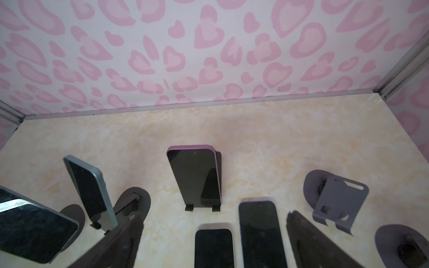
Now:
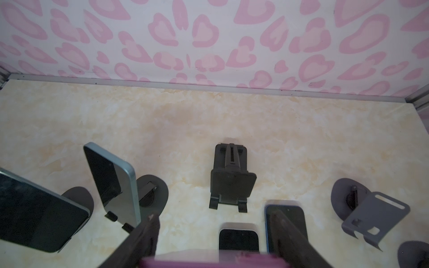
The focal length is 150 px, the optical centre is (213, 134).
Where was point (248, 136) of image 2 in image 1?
[223, 142]
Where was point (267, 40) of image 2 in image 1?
[226, 58]
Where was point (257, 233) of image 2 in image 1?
[231, 231]
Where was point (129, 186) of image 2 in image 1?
[99, 188]
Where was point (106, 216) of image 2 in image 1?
[91, 225]
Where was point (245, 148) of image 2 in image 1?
[220, 153]
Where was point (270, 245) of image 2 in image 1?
[242, 242]
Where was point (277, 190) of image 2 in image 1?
[251, 188]
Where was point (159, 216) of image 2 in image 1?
[142, 224]
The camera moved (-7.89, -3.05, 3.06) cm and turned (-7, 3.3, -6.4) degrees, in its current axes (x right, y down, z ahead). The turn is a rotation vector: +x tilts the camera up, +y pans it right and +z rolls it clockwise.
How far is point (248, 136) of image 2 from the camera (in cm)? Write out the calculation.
In image 1: (223, 142)
Lens distortion: small
With the camera's turn undone = (223, 142) rotated by (7, -3.3, 6.4) degrees = (214, 124)
Shift in x = 214 − 248 = -34 px
Pixels from centre = 214 − 213 = 1 px
Depth = (focal length × move right − pixels from centre × move ahead) / shift = (150 × (-7.89) − 1 × 3.06) / (-34) = (-1183.5 − 3.06) / (-34) = -1186.56 / (-34) = 34.9 cm
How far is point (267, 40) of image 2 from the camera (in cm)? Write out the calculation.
In image 1: (226, 58)
Lens distortion: small, but non-square pixels can throw off triangulation
Depth by eye ≈ 31.3 cm
